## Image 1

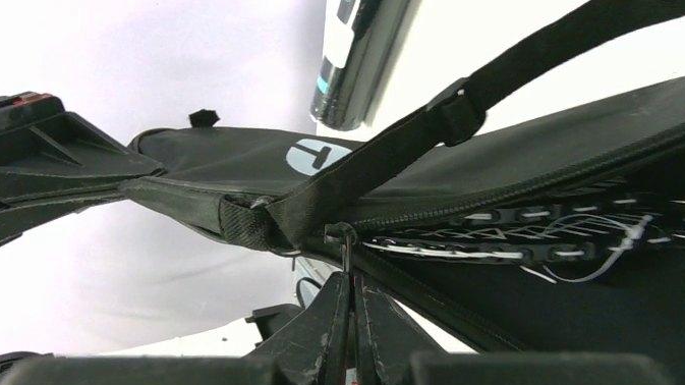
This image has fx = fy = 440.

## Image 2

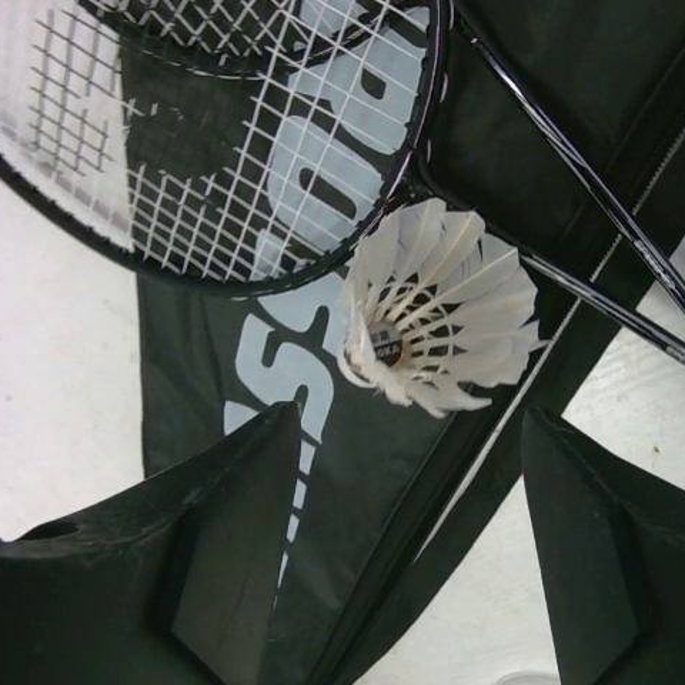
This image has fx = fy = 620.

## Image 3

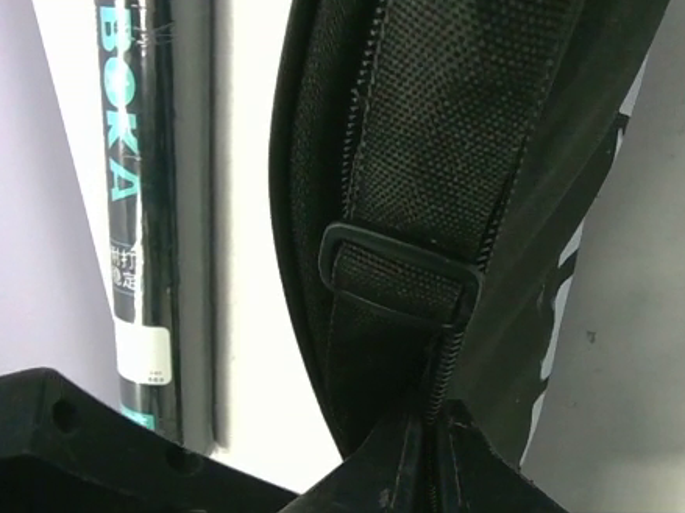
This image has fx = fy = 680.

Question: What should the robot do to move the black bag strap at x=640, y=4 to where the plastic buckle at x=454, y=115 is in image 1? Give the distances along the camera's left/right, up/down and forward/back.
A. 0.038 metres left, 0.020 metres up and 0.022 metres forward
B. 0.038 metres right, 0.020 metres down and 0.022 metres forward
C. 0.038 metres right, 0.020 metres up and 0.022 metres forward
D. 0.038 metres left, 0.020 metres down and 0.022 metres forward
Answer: D.

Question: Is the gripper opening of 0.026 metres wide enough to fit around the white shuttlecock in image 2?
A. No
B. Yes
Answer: A.

